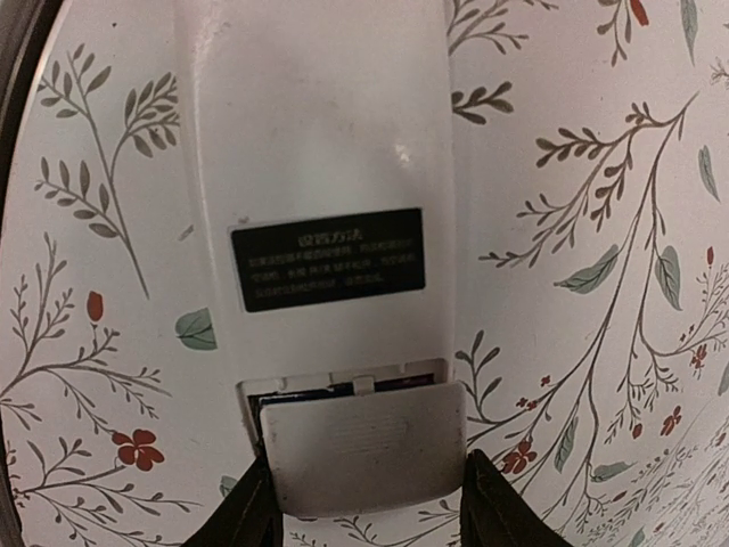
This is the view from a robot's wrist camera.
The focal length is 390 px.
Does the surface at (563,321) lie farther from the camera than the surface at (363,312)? yes
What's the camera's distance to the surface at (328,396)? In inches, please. approx. 3.3 inches
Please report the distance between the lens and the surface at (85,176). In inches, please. approx. 3.1 inches
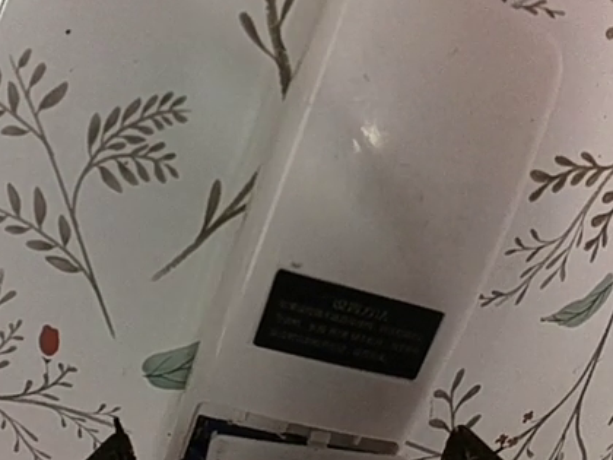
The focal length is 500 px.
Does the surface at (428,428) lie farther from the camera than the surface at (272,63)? yes
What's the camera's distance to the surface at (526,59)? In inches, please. approx. 3.6 inches
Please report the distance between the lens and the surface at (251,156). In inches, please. approx. 4.2 inches
